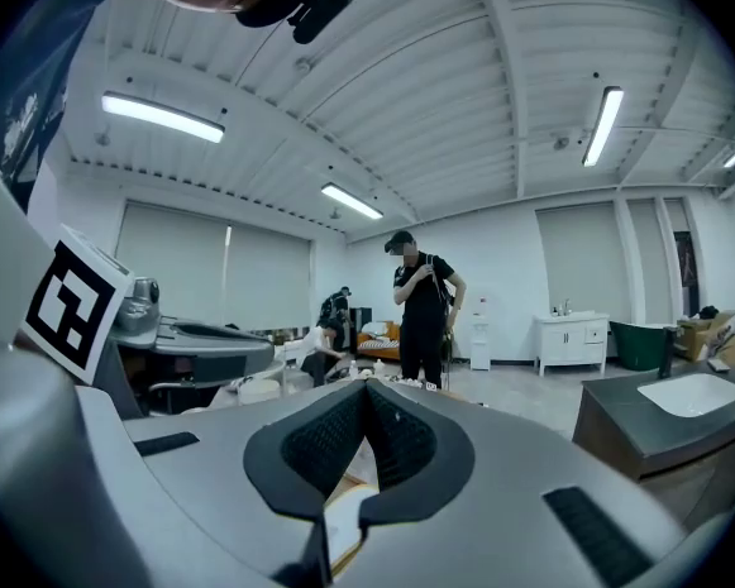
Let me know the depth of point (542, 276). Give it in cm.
223.8 cm
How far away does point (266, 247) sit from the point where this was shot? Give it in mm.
3198 mm
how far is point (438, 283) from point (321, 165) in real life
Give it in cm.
201.3 cm
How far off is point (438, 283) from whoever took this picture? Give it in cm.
132.3 cm
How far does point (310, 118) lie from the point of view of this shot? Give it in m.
1.341 m
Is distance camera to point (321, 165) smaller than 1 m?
no
